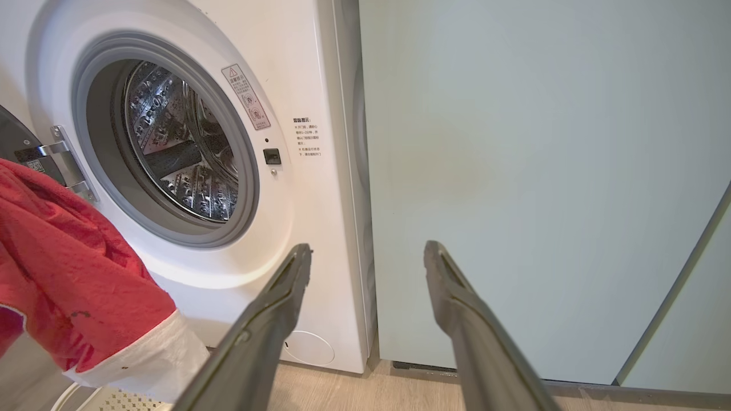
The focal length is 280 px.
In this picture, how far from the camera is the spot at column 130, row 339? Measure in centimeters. 24.5
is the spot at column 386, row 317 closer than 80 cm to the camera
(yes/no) yes
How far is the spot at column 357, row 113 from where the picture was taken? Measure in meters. 0.334
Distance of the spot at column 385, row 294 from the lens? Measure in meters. 0.453
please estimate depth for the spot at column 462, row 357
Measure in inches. 2.7
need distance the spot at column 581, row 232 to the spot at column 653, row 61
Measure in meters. 0.199
